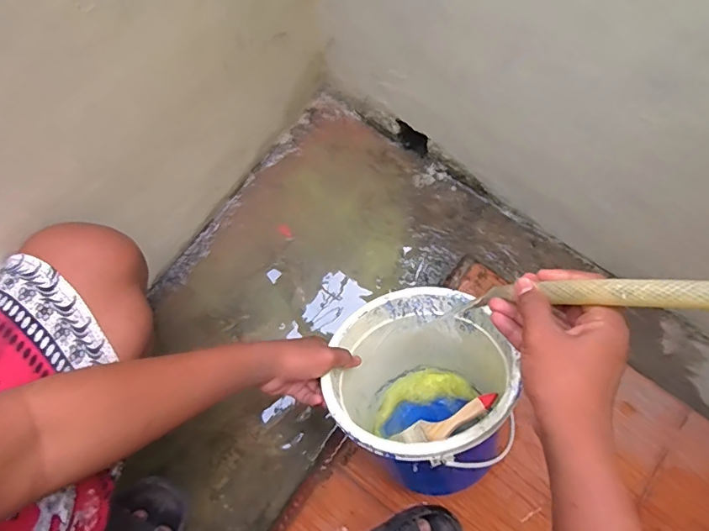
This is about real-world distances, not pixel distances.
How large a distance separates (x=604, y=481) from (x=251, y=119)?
65.5cm

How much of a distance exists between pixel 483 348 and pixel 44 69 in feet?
2.05

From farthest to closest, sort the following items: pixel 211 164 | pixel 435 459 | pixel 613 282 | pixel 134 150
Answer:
pixel 211 164
pixel 134 150
pixel 435 459
pixel 613 282

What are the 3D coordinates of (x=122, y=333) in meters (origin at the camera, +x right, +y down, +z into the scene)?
(-0.233, 0.069, 0.482)

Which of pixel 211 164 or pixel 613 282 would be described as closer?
pixel 613 282

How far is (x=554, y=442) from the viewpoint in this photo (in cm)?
31.7

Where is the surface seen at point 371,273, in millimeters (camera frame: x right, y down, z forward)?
(29, 14, 834)

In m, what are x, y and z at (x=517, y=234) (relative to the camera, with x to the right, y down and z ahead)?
(0.295, -0.056, 0.868)

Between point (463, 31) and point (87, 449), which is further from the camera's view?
point (463, 31)

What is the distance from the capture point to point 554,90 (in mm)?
572

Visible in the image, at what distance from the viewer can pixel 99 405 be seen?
376 mm

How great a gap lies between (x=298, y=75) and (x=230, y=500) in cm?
68.5

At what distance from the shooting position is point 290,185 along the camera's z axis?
857 millimetres

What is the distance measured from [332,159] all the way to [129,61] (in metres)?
0.46

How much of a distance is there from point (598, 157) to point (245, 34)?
0.48 m

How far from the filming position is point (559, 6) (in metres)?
0.48

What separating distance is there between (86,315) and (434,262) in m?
0.54

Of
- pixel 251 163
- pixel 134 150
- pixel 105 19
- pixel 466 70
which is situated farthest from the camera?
pixel 251 163

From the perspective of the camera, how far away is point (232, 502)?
73.7cm

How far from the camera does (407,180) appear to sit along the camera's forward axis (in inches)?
34.47

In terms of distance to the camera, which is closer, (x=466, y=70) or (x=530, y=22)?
(x=530, y=22)

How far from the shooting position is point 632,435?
760 mm

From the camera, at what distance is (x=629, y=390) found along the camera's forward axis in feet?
2.53
